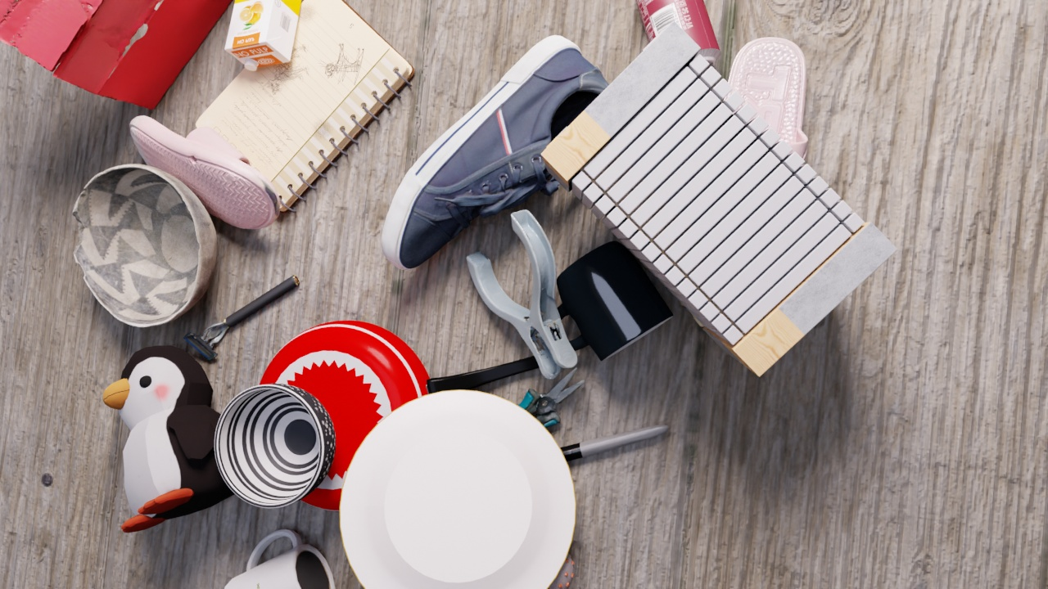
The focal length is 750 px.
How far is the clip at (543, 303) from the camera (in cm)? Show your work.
Edges: (512, 226), (577, 357)
True size ~ 15.3 cm
Size in the image = sqrt((577 - 512)**2 + (357 - 226)**2) = 146 px
Distance from the camera = focal length * true size / size in the image = 750 * 15.3 / 146 = 78.6 cm
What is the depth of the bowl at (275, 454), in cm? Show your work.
Edges: (274, 384), (274, 508)
True size ~ 12.6 cm
Size in the image = 508 - 384 = 124 px
Distance from the camera = focal length * true size / size in the image = 750 * 12.6 / 124 = 76.2 cm
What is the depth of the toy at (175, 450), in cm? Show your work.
Edges: (148, 347), (175, 518)
True size ~ 19.1 cm
Size in the image = sqrt((175 - 148)**2 + (518 - 347)**2) = 173 px
Distance from the camera = focal length * true size / size in the image = 750 * 19.1 / 173 = 82.8 cm
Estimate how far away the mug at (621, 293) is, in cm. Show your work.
Edges: (581, 257), (636, 340)
True size ~ 10.1 cm
Size in the image = sqrt((636 - 581)**2 + (340 - 257)**2) = 100 px
Distance from the camera = focal length * true size / size in the image = 750 * 10.1 / 100 = 75.8 cm
